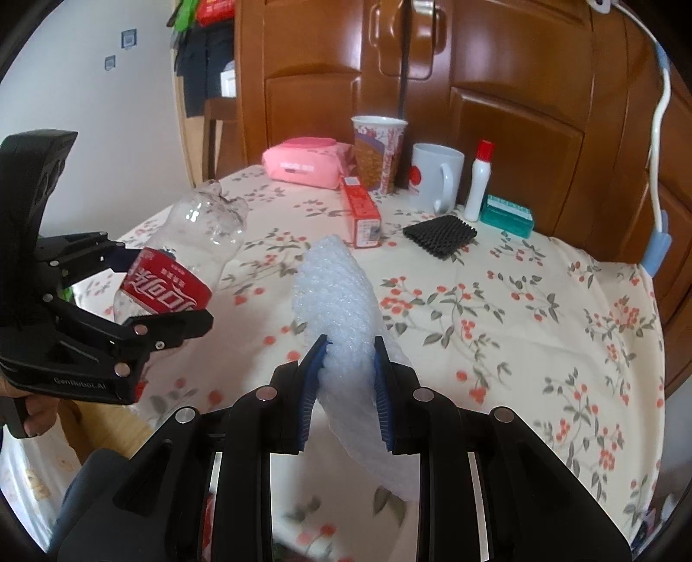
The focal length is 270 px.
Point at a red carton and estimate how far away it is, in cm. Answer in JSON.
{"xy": [363, 217], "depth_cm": 28.6}
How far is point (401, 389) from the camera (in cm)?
8.2
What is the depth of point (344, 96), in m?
0.40
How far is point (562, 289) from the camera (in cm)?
26.1
